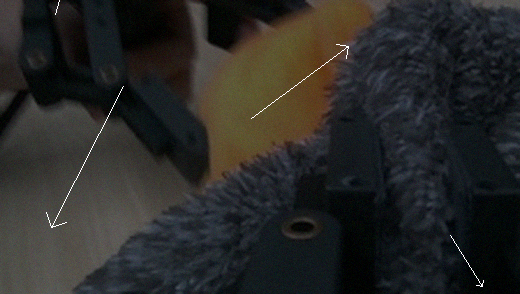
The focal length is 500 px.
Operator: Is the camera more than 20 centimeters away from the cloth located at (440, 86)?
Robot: No.
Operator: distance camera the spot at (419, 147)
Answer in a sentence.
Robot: The spot at (419, 147) appears at a camera distance of 8.3 centimeters.
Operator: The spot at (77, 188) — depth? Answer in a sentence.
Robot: The distance from the camera to the spot at (77, 188) comes out to 32.9 centimeters.
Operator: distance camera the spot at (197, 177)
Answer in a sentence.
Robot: In this image, the depth of the spot at (197, 177) is roughly 16.4 centimeters.
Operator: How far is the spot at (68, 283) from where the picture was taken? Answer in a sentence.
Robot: The camera sees the spot at (68, 283) at a depth of 27.0 centimeters.
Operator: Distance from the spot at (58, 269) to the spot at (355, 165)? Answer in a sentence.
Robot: A straight line from the spot at (355, 165) to the spot at (58, 269) would be 23.9 centimeters long.
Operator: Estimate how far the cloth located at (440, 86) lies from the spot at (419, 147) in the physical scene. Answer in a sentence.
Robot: From the spot at (419, 147) to the cloth located at (440, 86) it is 1.2 centimeters.
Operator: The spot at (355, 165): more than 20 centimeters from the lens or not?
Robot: No.
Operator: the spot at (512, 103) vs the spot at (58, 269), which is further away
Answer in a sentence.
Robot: In terms of distance to the camera, between the spot at (512, 103) and the spot at (58, 269) the larger belongs to the spot at (58, 269).
